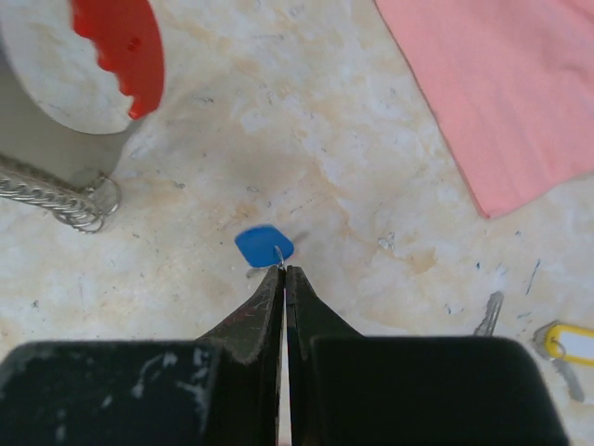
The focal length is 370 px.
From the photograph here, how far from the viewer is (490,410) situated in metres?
0.03

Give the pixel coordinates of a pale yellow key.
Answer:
[571, 343]

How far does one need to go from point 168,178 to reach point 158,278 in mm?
57

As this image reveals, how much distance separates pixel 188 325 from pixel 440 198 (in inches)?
6.72

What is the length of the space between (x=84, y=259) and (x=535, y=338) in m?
0.28

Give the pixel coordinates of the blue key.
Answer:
(264,246)

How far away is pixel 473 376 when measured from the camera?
3.2 centimetres

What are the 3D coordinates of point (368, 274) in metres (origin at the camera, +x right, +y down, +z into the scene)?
(0.044, 0.029, 0.220)

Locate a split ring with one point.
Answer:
[56, 193]

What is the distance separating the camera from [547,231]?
0.775ft

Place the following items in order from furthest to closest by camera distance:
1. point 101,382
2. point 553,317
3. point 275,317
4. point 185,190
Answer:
point 553,317, point 185,190, point 275,317, point 101,382

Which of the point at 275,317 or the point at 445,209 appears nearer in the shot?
the point at 275,317

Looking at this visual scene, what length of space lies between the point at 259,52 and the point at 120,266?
15.1 cm

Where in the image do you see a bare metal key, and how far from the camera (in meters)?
(489, 314), 0.227 meters

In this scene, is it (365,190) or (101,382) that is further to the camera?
(365,190)

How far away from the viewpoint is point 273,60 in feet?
0.73

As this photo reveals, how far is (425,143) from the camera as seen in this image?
23.0 centimetres

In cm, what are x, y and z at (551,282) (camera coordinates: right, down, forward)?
(16.6, 3.6, 23.4)

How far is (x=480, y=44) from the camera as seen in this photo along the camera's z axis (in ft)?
0.77

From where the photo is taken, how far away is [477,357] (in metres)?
0.03

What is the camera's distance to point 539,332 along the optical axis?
0.754 ft
